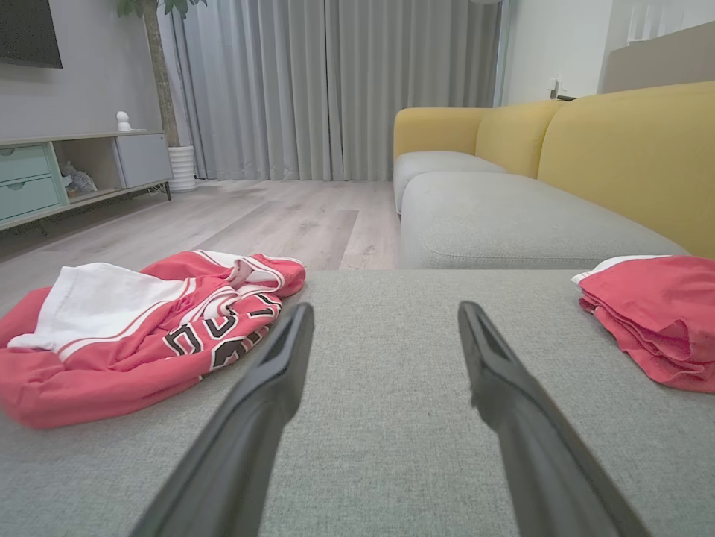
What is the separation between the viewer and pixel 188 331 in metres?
0.30

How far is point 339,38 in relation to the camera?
11.044ft

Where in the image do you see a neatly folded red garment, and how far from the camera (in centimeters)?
(704,320), 25.2 centimeters

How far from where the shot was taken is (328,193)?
3079 millimetres

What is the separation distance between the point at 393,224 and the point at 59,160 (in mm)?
2082

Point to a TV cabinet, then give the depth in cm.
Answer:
(18, 186), 171.6 cm

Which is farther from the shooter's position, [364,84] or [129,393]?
[364,84]

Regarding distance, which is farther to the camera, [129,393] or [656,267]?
[656,267]

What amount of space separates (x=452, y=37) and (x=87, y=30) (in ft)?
9.20

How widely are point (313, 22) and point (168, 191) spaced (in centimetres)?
197.8

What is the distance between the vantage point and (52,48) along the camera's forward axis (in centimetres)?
213.5

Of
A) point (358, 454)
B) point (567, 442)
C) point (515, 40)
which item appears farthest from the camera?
point (515, 40)

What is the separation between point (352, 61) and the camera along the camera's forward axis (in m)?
3.42

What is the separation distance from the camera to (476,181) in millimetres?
1268

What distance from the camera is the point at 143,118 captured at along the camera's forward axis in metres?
3.06

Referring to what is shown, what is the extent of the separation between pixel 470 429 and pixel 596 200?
1167 millimetres

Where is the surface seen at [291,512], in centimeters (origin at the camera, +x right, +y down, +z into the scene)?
(-3.5, 12.8, 18.7)

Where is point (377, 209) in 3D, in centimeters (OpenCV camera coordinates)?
(13.9, -40.1, 252.3)

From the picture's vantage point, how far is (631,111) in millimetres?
985
